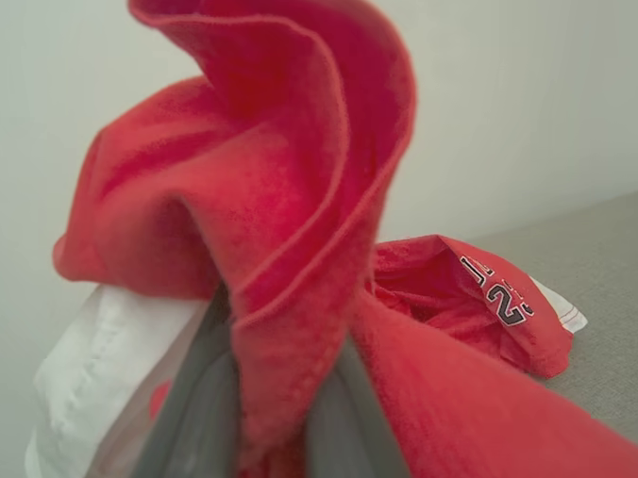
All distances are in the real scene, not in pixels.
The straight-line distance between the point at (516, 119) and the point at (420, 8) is 257 millimeters.
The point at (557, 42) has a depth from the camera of 766 millimeters.
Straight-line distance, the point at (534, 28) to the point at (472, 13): 121 millimeters.
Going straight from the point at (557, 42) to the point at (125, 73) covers 678 millimeters.
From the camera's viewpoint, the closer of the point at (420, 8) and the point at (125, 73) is the point at (125, 73).
